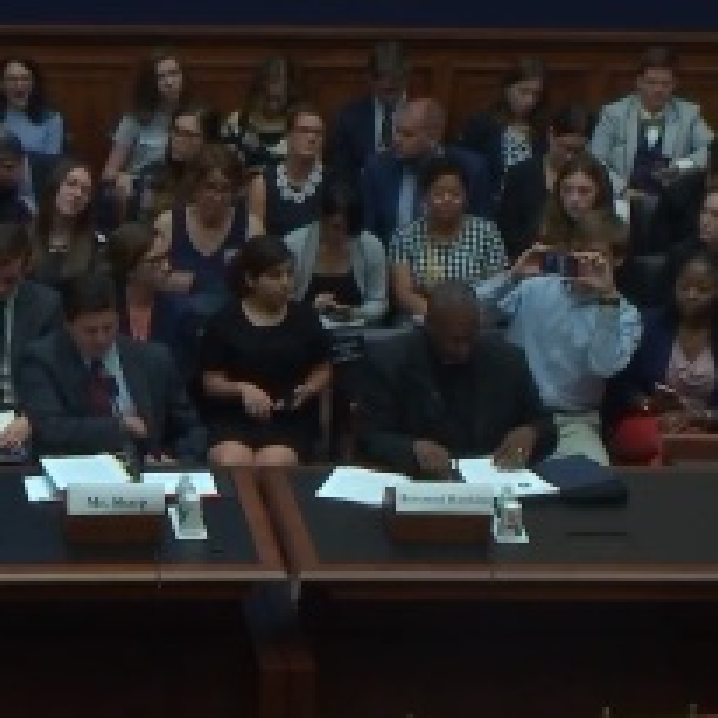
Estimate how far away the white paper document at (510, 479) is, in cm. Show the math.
Edge pixels: (453, 463), (559, 492)
Physical span ≈ 23.7 cm
Apparent span = √((559 - 453)² + (492 - 463)²) = 110 px
Focal length ≈ 2550 px
Distance from the camera = focal length · physical span / apparent span = 2550 · 23.7 / 110 = 549.4 cm
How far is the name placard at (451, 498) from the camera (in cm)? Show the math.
Edge pixels: (393, 495), (494, 498)
Physical span ≈ 20.2 cm
Apparent span = √((494 - 393)² + (498 - 495)²) = 101 px
Distance from the camera = focal length · physical span / apparent span = 2550 · 20.2 / 101 = 510.0 cm
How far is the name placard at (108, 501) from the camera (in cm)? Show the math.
Edge pixels: (64, 499), (164, 499)
Physical span ≈ 19.9 cm
Apparent span = 164 - 64 = 100 px
Distance from the camera = focal length · physical span / apparent span = 2550 · 19.9 / 100 = 507.4 cm
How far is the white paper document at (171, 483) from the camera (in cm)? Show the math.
Edge pixels: (141, 481), (214, 481)
Physical span ≈ 15.6 cm
Apparent span = 214 - 141 = 73 px
Distance from the camera = focal length · physical span / apparent span = 2550 · 15.6 / 73 = 544.9 cm
